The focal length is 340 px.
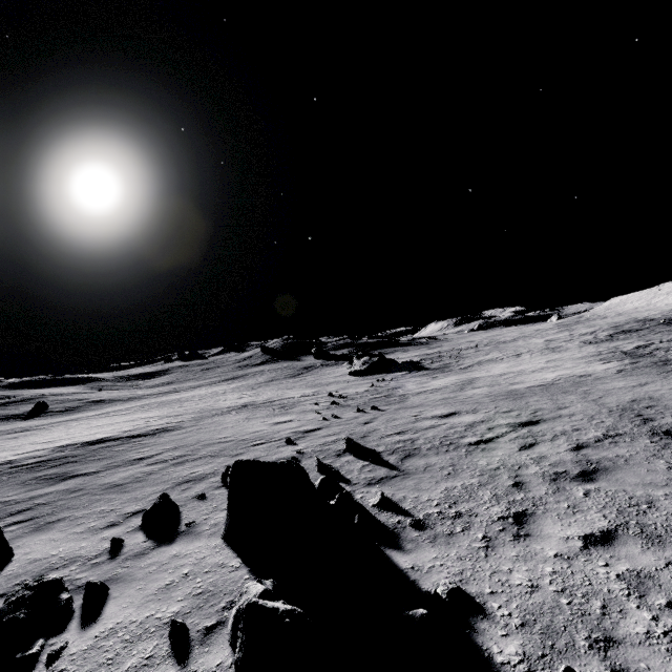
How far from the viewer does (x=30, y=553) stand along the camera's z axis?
21.8 feet

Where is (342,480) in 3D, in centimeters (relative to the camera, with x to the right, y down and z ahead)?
(17, 356, 829)

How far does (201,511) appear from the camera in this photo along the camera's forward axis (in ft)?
24.9

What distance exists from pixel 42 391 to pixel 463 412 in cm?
8034

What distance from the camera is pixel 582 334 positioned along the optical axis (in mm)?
40219

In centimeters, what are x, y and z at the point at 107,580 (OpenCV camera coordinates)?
(-366, 392, 539)

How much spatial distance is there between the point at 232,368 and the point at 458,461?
248ft

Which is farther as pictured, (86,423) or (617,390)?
(86,423)

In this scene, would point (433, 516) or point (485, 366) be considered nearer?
point (433, 516)

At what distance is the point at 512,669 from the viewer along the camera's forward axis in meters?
3.08

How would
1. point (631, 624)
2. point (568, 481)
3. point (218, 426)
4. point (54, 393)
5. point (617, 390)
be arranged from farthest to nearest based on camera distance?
point (54, 393) > point (218, 426) > point (617, 390) > point (568, 481) > point (631, 624)

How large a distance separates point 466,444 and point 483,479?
2399mm

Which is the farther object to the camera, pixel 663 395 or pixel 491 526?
pixel 663 395

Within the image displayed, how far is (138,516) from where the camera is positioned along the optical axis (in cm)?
782

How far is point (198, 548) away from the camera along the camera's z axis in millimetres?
5984

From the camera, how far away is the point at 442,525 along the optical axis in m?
5.66

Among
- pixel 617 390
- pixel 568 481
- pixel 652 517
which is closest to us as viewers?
pixel 652 517

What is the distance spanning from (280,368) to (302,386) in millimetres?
32851

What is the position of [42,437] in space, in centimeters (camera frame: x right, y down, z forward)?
(-1976, 682, 2262)

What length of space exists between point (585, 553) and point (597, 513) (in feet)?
4.01

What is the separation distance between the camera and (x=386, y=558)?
4988mm

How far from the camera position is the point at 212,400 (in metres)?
31.2

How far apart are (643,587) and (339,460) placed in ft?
22.7
